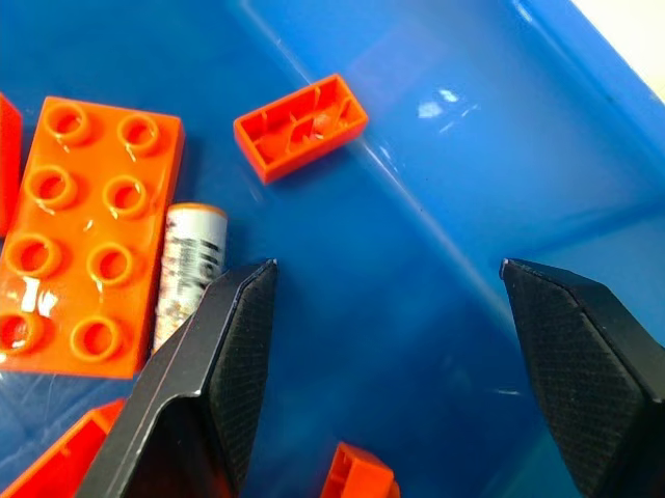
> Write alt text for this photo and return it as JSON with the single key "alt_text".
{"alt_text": "Two dark gripper fingers reach toward several toy bricks and a small cylinder."}
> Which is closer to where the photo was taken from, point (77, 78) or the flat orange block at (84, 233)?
The flat orange block at (84, 233)
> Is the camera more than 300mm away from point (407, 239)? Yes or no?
No
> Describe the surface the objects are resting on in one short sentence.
They are on a smooth, shiny blue surface.
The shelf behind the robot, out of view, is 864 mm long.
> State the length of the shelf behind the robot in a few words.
864 mm
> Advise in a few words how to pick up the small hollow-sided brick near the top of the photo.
Grip it gently by its long sides.
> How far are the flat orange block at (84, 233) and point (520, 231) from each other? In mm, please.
108mm
